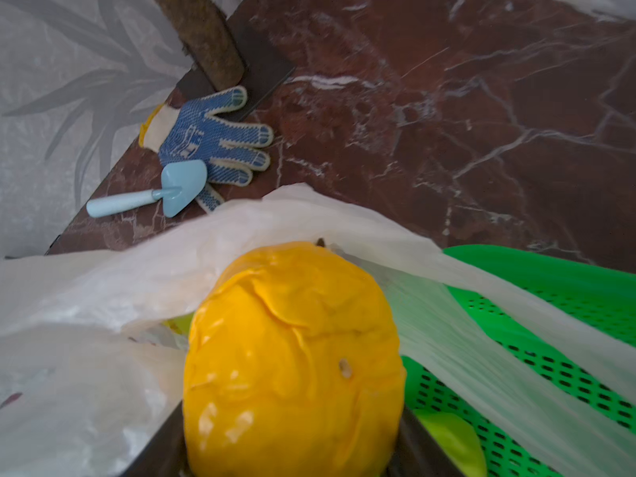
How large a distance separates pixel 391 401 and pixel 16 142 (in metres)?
0.566

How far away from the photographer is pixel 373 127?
326 mm

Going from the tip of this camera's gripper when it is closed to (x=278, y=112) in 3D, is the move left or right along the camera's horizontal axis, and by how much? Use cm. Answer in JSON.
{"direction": "left", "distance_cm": 4.5}

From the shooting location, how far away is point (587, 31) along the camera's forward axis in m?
0.303

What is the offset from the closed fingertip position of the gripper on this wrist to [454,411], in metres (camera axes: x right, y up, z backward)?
(0.124, -0.086, -0.146)

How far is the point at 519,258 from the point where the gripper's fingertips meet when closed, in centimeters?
15.8

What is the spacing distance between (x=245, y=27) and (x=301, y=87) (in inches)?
6.19

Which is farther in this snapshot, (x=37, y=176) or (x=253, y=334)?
(x=37, y=176)

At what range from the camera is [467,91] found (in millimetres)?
313

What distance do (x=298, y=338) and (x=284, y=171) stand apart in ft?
0.966

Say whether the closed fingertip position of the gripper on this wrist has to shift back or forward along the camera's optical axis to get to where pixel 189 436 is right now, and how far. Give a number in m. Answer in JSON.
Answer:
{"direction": "back", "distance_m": 0.034}

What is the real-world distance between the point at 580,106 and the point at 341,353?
359mm

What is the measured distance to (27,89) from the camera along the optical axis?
0.329m

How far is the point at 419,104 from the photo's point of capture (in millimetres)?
321

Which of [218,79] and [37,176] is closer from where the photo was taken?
[218,79]

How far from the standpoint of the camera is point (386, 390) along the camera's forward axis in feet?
0.223

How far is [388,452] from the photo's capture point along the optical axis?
2.57 inches

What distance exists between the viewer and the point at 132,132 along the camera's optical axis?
0.461 meters

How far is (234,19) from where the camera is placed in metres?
0.419

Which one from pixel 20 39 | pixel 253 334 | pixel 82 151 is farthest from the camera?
pixel 82 151

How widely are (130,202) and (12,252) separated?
0.285 m

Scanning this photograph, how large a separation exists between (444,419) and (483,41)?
1.184 ft

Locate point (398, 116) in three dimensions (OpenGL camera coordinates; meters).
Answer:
(0.092, 0.132, -0.323)

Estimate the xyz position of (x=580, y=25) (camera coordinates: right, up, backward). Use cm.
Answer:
(26.5, 20.2, -30.5)

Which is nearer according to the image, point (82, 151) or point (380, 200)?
point (380, 200)

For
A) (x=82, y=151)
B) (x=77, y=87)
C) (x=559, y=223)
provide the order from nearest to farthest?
(x=559, y=223), (x=77, y=87), (x=82, y=151)

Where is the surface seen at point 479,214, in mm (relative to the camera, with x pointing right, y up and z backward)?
(156, 22, -281)
